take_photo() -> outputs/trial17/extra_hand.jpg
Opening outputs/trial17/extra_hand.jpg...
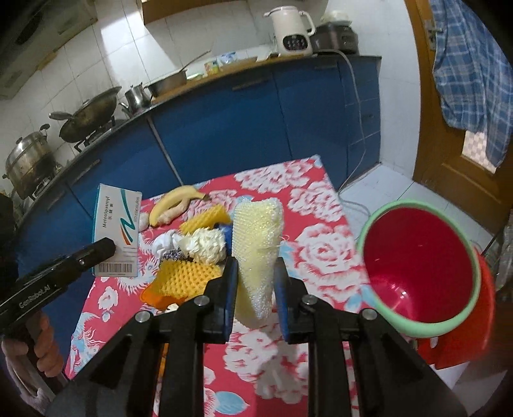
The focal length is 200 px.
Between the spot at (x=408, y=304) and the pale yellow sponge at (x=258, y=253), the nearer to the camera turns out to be the pale yellow sponge at (x=258, y=253).
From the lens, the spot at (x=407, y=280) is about 36.7 cm away.
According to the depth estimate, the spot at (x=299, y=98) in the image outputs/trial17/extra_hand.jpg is 70.2 cm from the camera.
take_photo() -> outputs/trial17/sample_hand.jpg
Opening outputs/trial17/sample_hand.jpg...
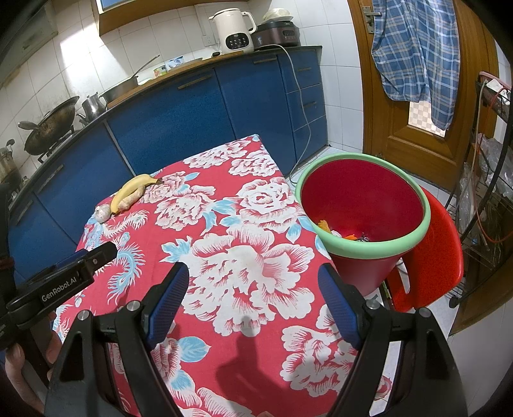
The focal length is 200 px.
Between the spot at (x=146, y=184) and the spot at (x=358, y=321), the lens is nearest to the spot at (x=358, y=321).
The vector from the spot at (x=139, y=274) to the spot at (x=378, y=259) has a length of 34.1 cm.
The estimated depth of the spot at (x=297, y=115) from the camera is 105.1 cm.
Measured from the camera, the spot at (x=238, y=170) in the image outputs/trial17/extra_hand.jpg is 76.3 cm away.
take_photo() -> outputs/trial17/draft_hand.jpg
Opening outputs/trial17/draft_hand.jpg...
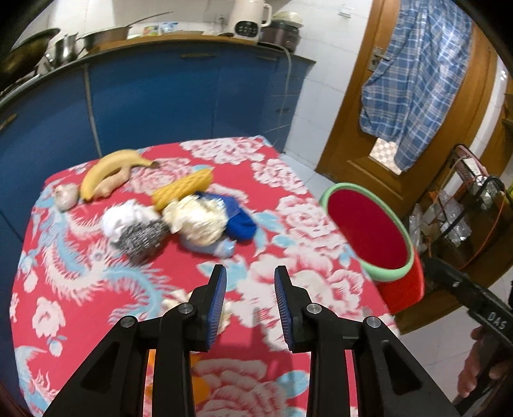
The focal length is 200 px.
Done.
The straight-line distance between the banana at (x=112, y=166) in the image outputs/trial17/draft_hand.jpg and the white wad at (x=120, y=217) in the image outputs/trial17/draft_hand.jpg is 16.1 cm.
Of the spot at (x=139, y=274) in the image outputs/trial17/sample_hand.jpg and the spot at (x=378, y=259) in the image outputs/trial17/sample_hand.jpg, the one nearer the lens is the spot at (x=378, y=259) in the image outputs/trial17/sample_hand.jpg.
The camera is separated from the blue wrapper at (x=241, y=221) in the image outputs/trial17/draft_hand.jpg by 25.1 cm.
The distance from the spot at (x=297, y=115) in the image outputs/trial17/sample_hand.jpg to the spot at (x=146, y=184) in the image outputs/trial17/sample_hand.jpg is 94.7 cm.
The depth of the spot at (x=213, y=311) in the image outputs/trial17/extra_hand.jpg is 7.3 cm.
